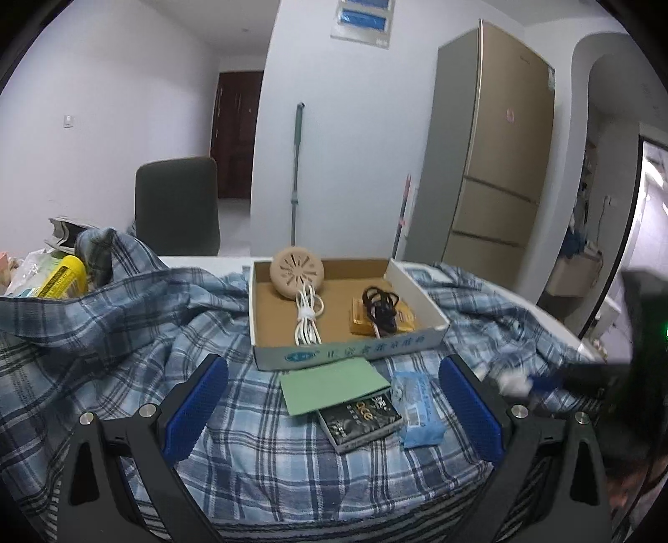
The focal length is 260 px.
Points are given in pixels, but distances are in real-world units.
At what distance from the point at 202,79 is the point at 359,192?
3089mm

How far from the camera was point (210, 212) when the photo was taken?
1000mm

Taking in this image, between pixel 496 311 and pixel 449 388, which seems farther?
pixel 496 311

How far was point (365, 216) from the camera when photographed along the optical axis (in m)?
1.464

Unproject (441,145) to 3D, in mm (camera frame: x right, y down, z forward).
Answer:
(548, -692, 1092)

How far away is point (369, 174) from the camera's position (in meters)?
1.343

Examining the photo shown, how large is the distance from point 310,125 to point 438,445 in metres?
1.413

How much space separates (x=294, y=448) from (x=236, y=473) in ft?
0.186

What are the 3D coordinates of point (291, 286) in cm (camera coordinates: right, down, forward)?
(-6.2, 0.6, 37.0)

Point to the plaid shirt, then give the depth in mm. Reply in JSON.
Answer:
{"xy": [125, 333], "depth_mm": 217}

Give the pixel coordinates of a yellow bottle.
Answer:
(62, 277)

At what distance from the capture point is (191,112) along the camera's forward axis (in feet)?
7.792

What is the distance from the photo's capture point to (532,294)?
1.363m

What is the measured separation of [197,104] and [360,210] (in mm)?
2965

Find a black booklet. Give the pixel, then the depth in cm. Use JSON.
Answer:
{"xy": [361, 420], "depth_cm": 19.6}

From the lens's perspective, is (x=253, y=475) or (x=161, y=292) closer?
(x=253, y=475)

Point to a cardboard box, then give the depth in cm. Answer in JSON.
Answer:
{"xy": [343, 354], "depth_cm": 27.1}

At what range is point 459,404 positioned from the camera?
0.085m

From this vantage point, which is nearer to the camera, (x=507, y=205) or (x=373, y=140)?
(x=507, y=205)

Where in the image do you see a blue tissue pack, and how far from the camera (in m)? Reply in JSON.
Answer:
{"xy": [415, 403], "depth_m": 0.210}

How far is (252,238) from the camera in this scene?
1461mm

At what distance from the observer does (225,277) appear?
0.385 metres

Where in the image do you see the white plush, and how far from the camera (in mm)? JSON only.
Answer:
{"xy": [516, 382], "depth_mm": 150}
